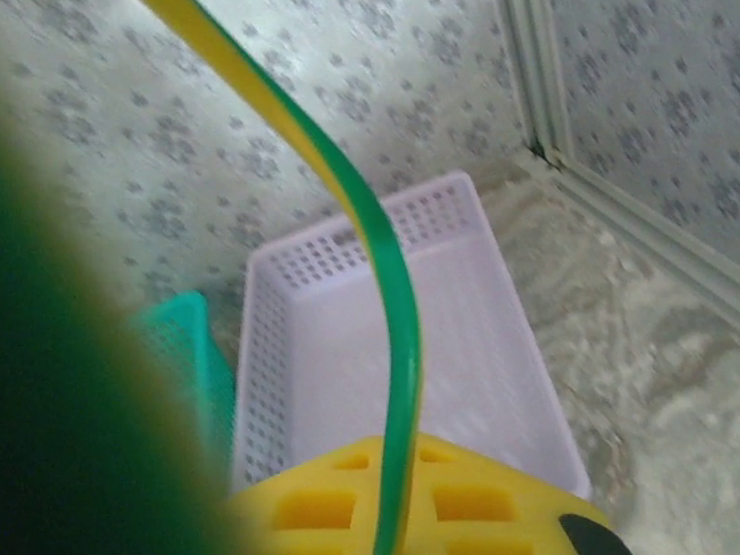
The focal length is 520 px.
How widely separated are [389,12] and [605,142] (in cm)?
27.7

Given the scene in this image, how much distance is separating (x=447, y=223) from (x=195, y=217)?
268 millimetres

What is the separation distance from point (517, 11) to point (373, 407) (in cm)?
42.5

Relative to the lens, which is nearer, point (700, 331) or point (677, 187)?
point (700, 331)

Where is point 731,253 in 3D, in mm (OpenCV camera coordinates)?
(348, -23, 482)

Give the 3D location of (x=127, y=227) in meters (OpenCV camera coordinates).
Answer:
(-0.243, -0.051, 0.525)

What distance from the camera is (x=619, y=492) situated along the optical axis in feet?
1.214

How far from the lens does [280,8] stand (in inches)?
17.99

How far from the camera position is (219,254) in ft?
1.920

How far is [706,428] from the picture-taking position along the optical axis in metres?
0.371

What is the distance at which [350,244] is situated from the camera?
1.876 ft

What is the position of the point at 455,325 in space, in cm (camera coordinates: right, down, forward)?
(8.4, 4.7, 50.9)

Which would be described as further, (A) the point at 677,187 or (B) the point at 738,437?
(A) the point at 677,187

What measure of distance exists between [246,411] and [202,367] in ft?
0.184

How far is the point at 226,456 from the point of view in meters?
0.459

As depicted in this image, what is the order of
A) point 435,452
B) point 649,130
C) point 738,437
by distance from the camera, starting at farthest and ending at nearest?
point 649,130 → point 738,437 → point 435,452

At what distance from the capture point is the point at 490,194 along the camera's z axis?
1.992 ft

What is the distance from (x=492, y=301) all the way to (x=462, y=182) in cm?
12.4

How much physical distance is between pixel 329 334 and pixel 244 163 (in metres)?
0.201

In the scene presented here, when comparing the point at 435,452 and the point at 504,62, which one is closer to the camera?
the point at 435,452

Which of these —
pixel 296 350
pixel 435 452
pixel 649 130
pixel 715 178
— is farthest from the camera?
pixel 296 350

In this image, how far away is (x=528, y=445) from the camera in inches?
16.26

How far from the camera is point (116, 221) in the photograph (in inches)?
20.39
